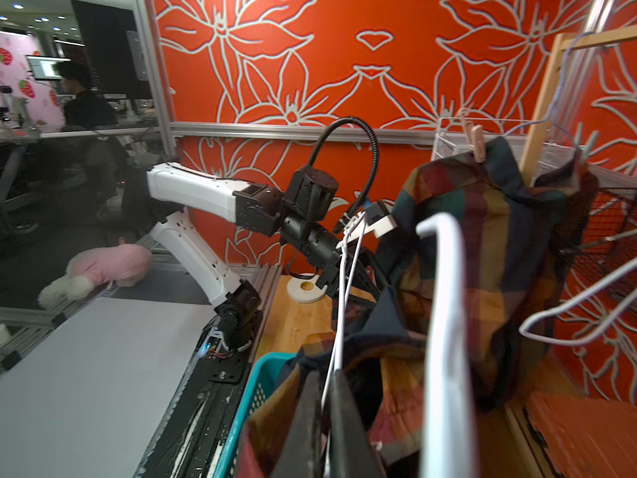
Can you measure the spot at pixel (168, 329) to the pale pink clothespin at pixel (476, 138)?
763 millimeters
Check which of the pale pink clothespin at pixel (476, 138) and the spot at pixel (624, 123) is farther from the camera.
The spot at pixel (624, 123)
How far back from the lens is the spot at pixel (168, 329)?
690 millimeters
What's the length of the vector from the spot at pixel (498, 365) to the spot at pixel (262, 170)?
699 millimeters
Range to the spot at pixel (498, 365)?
447 millimeters
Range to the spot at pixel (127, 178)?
496 millimeters
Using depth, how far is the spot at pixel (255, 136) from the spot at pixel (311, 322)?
493 millimeters
